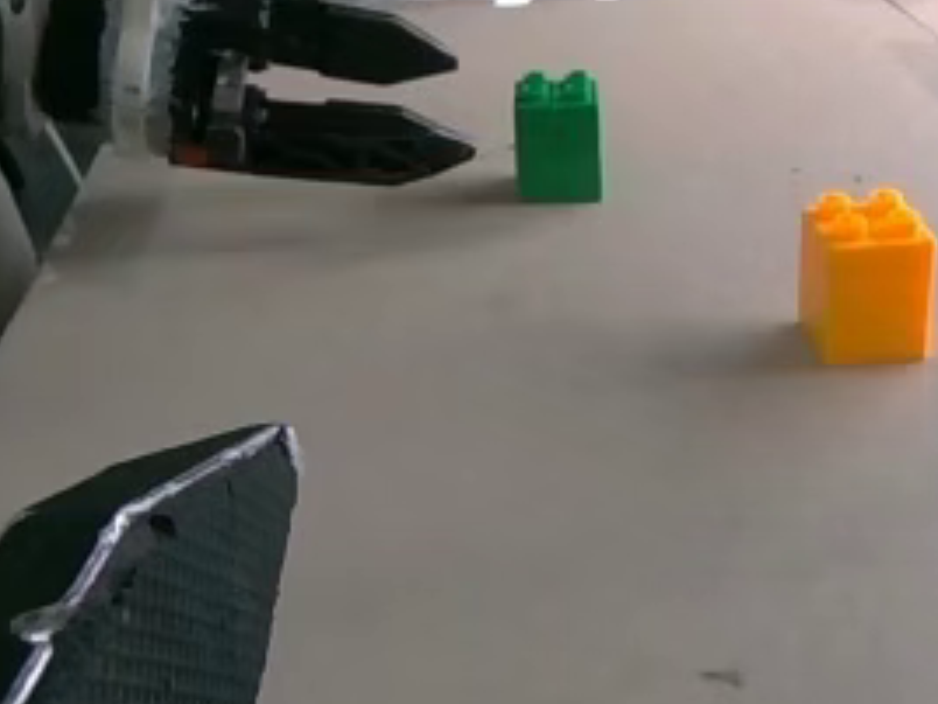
1. If the hand sits mid-frame, which side of it, left or right, has more room to spare because of the yellow cube located at column 866, row 246?
left
2. If the yellow cube located at column 866, row 246 were pushed straight toward the green cube located at column 554, row 113, which way would it move from the camera's view, right or left?
left
3. If objects were handed over in order from the top of the image to the bottom, which of the yellow cube located at column 866, row 246 or the green cube located at column 554, row 113 would be handed over last?
the yellow cube
